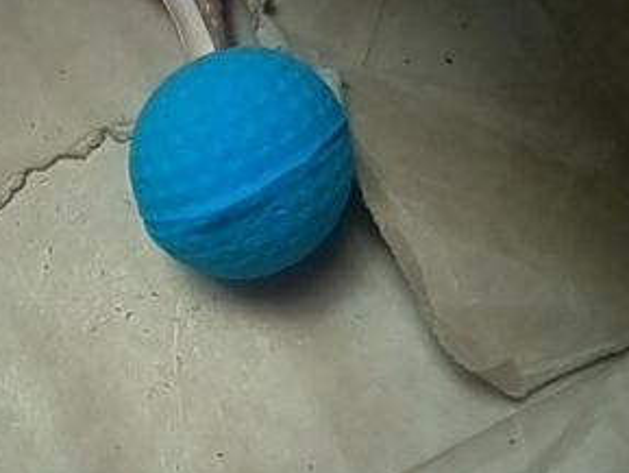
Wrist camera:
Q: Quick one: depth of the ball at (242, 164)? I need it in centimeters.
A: Somewhere near 11.8 centimeters.
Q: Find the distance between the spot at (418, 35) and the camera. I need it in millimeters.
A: Somewhere near 165 millimeters.
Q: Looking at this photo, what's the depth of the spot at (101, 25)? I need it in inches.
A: 6.5 inches.
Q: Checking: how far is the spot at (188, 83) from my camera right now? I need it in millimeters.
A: It's 125 millimeters away.
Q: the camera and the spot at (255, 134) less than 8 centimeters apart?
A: no
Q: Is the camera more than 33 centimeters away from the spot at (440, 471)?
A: no
